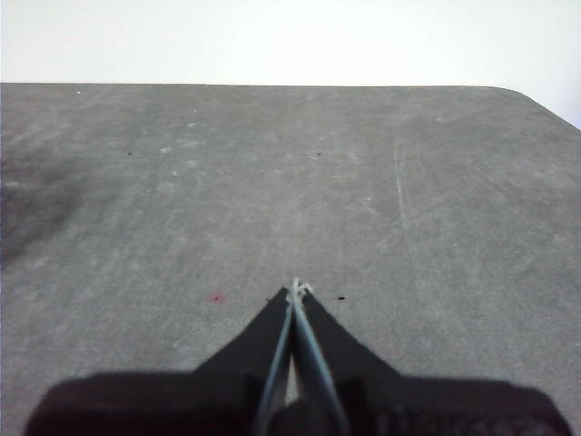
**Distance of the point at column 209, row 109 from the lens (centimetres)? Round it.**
about 61 centimetres

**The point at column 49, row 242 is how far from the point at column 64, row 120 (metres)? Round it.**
about 0.29 metres

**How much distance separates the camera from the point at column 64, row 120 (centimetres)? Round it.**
about 56 centimetres

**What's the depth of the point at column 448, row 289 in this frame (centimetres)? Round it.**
about 31 centimetres

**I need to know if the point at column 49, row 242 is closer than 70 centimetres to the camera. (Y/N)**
Y

